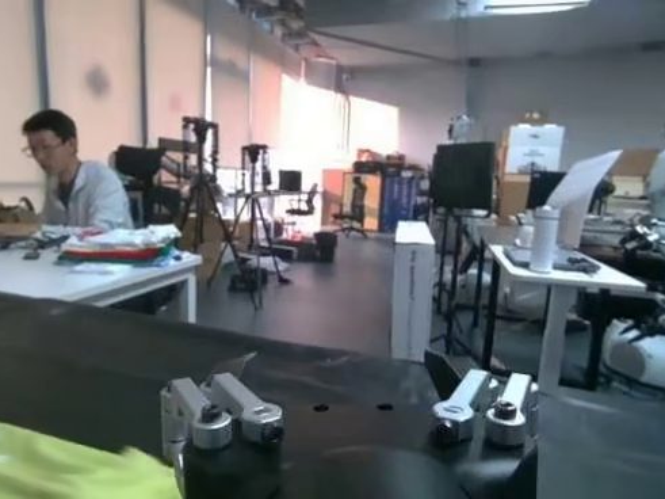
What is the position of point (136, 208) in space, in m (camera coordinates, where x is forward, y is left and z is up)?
(2.212, 0.984, 0.206)

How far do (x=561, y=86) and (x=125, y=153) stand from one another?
6521 millimetres

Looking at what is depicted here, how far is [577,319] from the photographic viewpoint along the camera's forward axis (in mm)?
3467

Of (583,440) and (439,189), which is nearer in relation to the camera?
(583,440)

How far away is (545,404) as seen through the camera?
56.8 cm

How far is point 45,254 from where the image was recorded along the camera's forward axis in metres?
1.368

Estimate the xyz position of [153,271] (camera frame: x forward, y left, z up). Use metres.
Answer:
(1.249, 0.506, -0.063)

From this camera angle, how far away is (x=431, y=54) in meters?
6.550

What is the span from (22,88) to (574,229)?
397.6cm

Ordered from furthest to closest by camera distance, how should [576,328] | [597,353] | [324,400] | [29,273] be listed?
[576,328]
[597,353]
[29,273]
[324,400]

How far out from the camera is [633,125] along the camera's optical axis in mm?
6764

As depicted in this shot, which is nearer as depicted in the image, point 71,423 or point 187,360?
point 71,423

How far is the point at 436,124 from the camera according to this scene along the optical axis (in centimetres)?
671.5

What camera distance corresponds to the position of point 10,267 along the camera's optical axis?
1.183 m

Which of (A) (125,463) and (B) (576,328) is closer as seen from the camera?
(A) (125,463)

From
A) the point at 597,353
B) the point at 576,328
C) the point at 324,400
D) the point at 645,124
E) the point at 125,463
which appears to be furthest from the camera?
the point at 645,124

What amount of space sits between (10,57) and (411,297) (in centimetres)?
364.9

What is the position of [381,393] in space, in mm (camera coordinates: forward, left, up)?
(576, -62, -186)

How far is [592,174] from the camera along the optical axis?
230.9 centimetres

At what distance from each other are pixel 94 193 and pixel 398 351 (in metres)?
1.496

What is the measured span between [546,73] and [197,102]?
16.580 ft

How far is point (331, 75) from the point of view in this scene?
6719mm

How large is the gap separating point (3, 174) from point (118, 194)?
212.2cm
